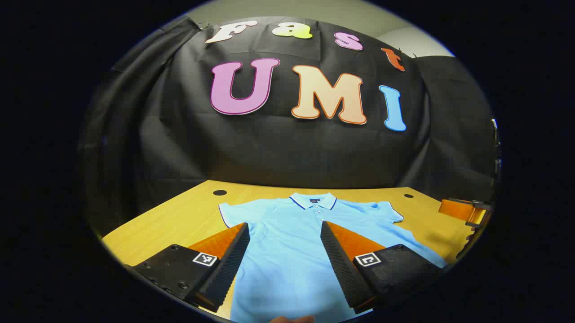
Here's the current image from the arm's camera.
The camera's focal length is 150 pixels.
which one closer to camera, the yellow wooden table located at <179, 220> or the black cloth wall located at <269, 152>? the yellow wooden table
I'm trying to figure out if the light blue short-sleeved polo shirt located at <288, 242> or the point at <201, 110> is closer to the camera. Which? the light blue short-sleeved polo shirt located at <288, 242>
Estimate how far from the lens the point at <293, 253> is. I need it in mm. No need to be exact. 225 mm
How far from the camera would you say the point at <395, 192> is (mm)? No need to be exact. 535 mm
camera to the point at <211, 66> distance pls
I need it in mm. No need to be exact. 450 mm
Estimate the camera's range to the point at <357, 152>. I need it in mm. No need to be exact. 572 mm
